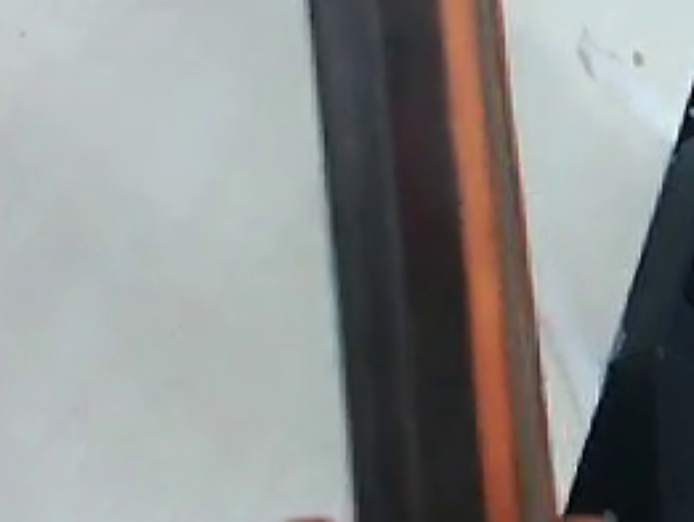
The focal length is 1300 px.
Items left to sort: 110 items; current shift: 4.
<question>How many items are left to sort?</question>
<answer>There are 110 items left to sort.</answer>
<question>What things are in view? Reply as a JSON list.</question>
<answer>["long dark object with an orange stripe", "black object at the right edge", "pale surface"]</answer>
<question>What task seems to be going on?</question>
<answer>Handling a long striped object</answer>
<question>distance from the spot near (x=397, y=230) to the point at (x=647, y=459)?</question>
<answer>Approximately 14.0 in.</answer>
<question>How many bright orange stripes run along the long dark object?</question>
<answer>There is one bright orange stripe.</answer>
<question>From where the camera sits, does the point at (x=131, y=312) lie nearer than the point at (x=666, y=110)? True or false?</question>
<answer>True.</answer>
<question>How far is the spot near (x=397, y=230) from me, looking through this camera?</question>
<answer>Maybe 3.8 in.</answer>
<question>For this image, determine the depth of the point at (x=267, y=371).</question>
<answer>The camera is 14.0 in from the point at (x=267, y=371).</answer>
